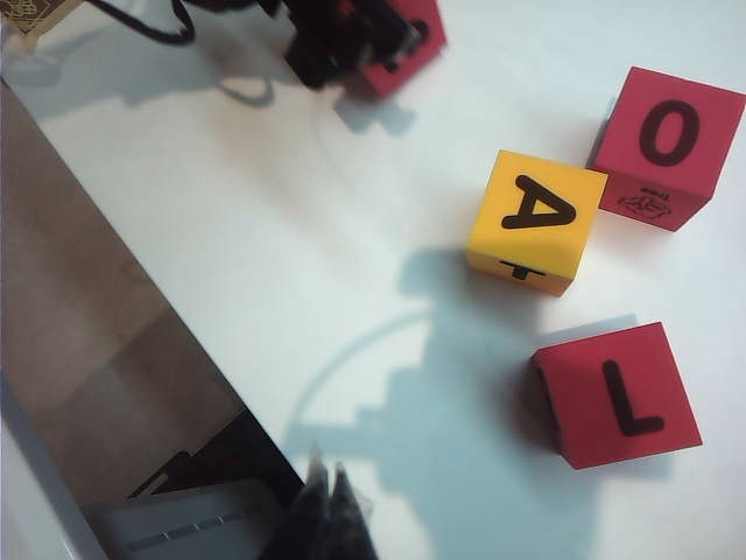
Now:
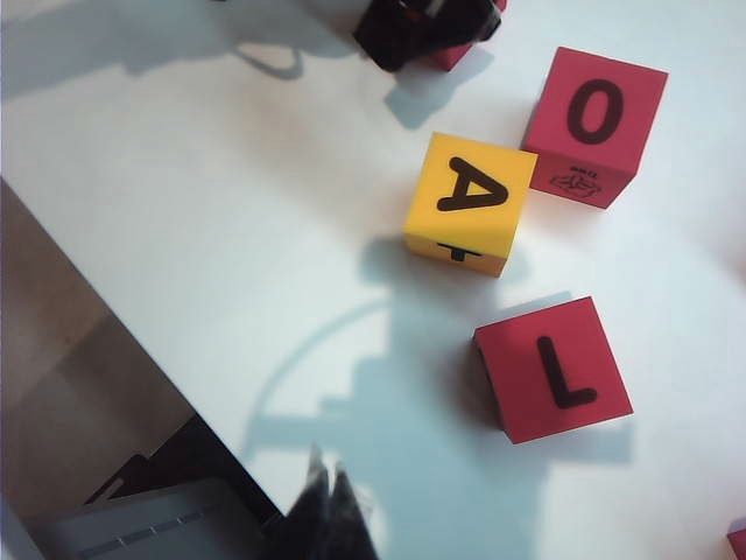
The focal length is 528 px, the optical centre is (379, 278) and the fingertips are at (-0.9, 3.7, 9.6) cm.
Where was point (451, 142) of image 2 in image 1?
[518, 160]
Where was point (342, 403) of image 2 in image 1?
[380, 413]
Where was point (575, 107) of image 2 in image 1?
[648, 128]
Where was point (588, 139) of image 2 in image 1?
[661, 160]
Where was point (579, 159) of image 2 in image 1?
[652, 180]
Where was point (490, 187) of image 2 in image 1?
[557, 206]
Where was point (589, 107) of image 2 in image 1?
[663, 128]
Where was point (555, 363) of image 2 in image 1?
[621, 389]
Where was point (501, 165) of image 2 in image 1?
[569, 184]
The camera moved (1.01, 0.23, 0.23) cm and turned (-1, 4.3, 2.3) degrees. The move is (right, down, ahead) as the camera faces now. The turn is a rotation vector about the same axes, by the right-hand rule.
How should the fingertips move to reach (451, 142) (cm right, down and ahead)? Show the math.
Same point in image 1: (518, 160)
Lens distortion: small
With the camera's turn undone = (518, 160) rotated by (1, -4.3, -2.3) degrees = (472, 148)
Shift in x = 472 - 451 = 21 px
Pixels from centre = 472 - 379 = 93 px
Depth = (focal length * move right - pixels from centre * move ahead) / shift = (528 * 1.01 - 93 * 0.23) / 21 = (533.28 - 21.39) / 21 = 511.89 / 21 = 24.4 cm
Right of the camera = (x - centre x) * depth / focal length = (451 - 379) * 24.4 / 528 = 3.3 cm
Down from the camera = (y - centre y) * depth / focal length = (142 - 278) * 24.4 / 528 = -6.3 cm
Offset = (right, down, depth) - fingertips = (3.3, -6.3, 24.4) - (-0.9, 3.7, 9.6) = (4.2, -10.0, 14.8) cm
Between the fingers? no
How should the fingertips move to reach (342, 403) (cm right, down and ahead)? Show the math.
Same point in image 1: (380, 413)
Lens distortion: small
With the camera's turn undone = (380, 413) rotated by (1, -4.3, -2.3) degrees = (346, 404)
Shift in x = 346 - 342 = 4 px, too small to triangulate
Depth by eye ≈ 28.4 cm
Right of the camera = (x - centre x) * depth / focal length = (342 - 379) * 28.4 / 528 = -2.0 cm
Down from the camera = (y - centre y) * depth / focal length = (403 - 278) * 28.4 / 528 = 6.7 cm
Offset = (right, down, depth) - fingertips = (-2.0, 6.7, 28.4) - (-0.9, 3.7, 9.6) = (-1.1, 3.0, 18.8) cm
Between the fingers? no
